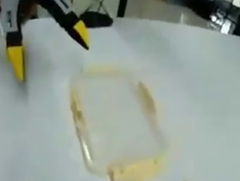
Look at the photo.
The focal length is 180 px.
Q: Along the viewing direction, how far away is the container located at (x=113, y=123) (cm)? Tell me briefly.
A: The container located at (x=113, y=123) appears at a camera distance of 24.8 cm.
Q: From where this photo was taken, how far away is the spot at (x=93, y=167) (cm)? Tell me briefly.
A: The range from the camera to the spot at (x=93, y=167) is 19.5 cm.
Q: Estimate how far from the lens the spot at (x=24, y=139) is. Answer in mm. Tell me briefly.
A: The range from the camera to the spot at (x=24, y=139) is 202 mm.
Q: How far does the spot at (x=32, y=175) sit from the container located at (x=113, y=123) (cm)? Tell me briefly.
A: The container located at (x=113, y=123) and the spot at (x=32, y=175) sit about 12.7 cm from each other.
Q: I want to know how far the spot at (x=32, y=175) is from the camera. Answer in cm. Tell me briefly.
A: Seen from the camera, the spot at (x=32, y=175) lies at a depth of 17.1 cm.
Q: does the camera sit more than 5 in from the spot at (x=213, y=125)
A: yep
